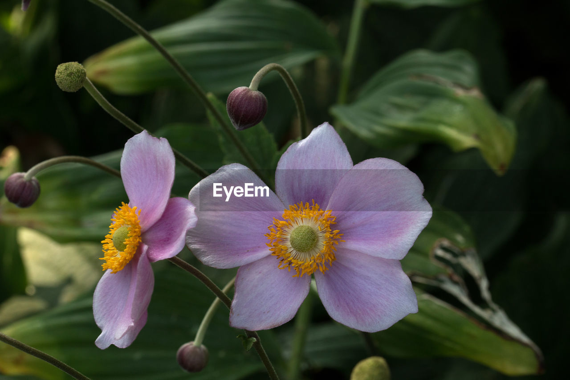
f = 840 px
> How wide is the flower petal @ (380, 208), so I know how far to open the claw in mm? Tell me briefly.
Around 26 mm across.
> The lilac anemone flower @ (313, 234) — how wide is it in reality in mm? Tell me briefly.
It's about 58 mm across.
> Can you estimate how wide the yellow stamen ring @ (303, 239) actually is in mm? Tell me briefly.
I'd say 21 mm.
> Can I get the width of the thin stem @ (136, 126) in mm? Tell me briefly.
Around 2 mm, I'd say.
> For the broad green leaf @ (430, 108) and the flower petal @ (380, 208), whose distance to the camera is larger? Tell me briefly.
That's the broad green leaf.
